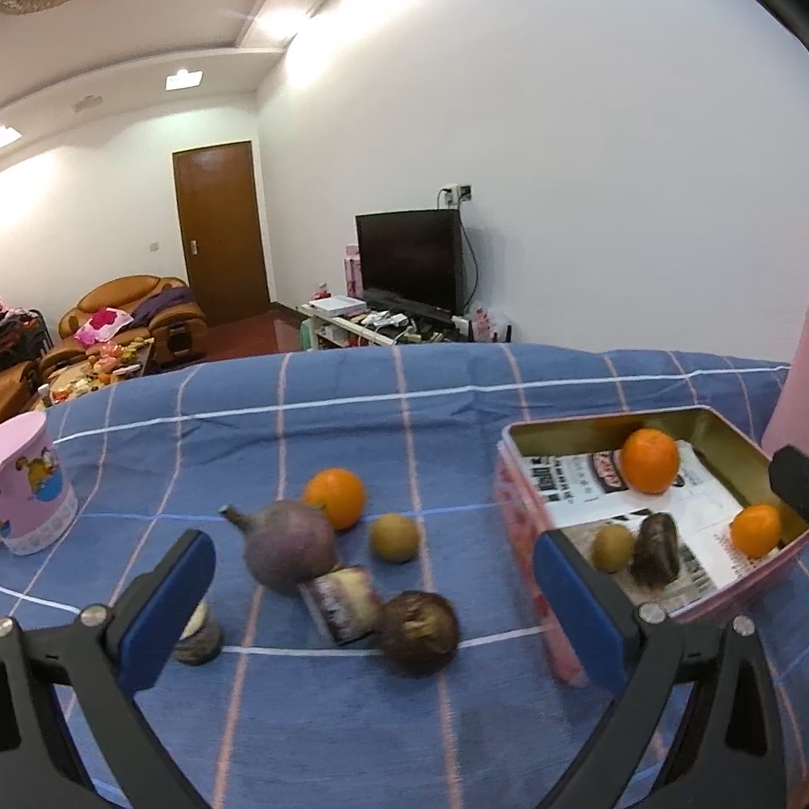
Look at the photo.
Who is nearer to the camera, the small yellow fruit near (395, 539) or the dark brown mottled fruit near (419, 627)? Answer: The dark brown mottled fruit.
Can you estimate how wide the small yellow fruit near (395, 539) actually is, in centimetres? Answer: 2.6 cm.
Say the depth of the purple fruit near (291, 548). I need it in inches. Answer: 6.5 in.
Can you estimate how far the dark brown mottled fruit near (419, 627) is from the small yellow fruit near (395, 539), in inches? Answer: 2.5 in.
